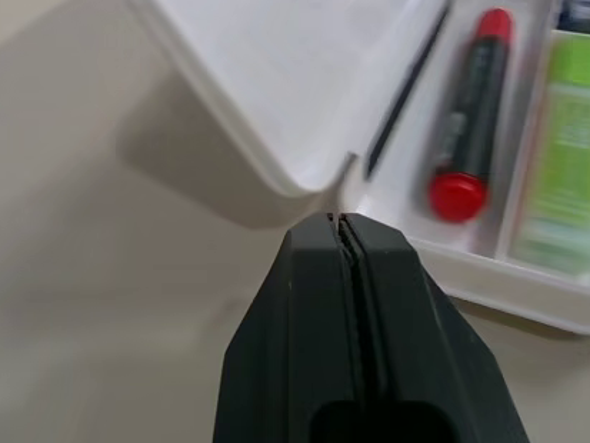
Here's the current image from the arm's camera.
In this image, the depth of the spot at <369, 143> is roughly 18.8 cm.
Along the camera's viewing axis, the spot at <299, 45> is 17.4 cm out.
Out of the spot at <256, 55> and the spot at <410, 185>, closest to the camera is the spot at <256, 55>.
